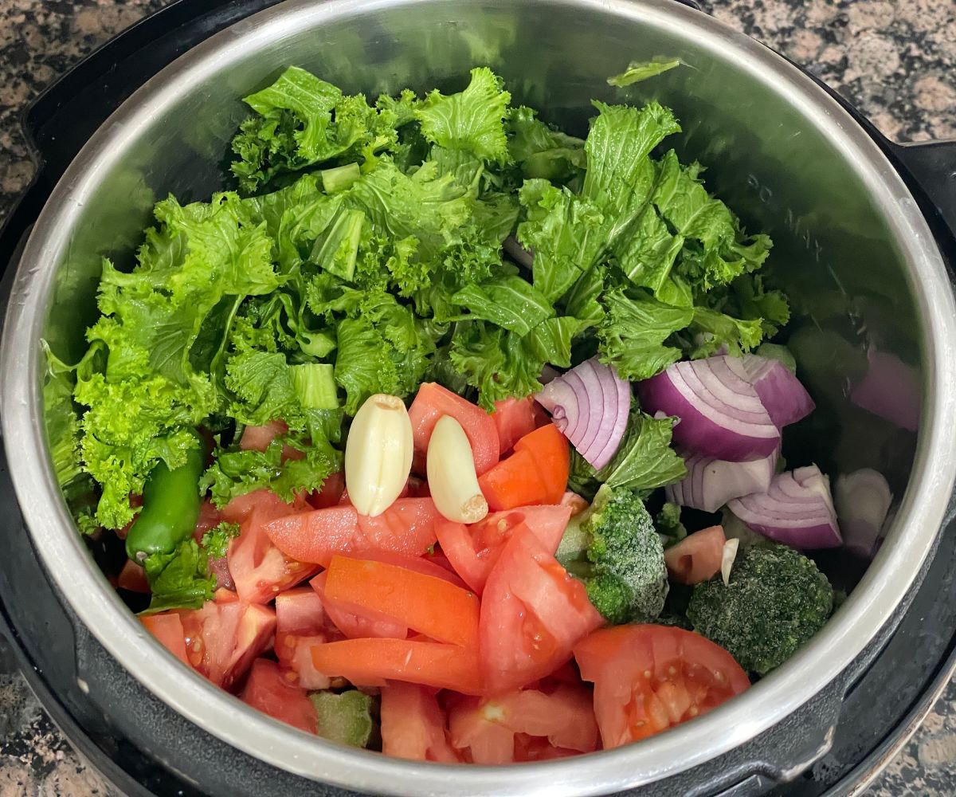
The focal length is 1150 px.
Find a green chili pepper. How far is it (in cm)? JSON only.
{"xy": [167, 507], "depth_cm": 31.6}
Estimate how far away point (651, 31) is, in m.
0.317
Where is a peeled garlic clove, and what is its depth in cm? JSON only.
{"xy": [378, 453], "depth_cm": 31.9}
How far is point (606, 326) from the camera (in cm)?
33.2
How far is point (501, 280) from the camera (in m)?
0.335
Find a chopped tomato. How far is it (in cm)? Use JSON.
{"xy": [655, 678], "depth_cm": 30.2}
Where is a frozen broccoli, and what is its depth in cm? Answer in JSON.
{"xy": [764, 606], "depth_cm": 31.5}
